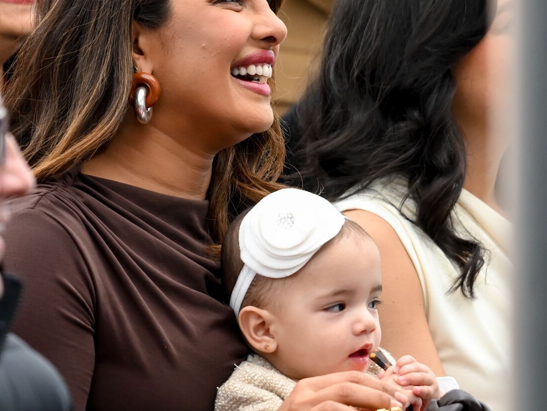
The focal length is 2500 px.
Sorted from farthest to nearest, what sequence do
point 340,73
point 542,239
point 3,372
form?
point 340,73
point 3,372
point 542,239

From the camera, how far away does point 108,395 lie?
4.75m

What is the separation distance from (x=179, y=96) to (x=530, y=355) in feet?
13.9

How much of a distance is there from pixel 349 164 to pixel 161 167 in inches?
39.0

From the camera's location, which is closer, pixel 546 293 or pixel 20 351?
pixel 546 293

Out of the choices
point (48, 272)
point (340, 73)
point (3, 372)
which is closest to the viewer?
point (3, 372)

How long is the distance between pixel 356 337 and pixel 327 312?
78 mm

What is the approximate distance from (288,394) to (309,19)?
388 centimetres

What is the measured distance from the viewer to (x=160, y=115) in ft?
17.9

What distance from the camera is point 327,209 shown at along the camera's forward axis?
527 cm

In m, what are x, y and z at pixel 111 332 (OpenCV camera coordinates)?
(-0.31, 0.24, 4.76)

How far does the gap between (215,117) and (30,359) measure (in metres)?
1.93

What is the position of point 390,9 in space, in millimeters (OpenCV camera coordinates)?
(298, -498, 6368)

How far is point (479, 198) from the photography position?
6.37 meters

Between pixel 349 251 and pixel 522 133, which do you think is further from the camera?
pixel 349 251

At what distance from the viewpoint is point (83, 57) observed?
17.5ft

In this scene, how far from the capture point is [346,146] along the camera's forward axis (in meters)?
6.38

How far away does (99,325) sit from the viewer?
187 inches

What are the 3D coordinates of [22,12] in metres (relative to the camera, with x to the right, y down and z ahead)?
(-0.77, -0.59, 7.63)

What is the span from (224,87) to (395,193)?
90cm

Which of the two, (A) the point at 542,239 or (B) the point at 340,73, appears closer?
(A) the point at 542,239

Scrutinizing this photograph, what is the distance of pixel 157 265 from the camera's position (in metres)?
5.12

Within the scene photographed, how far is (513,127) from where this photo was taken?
119 cm
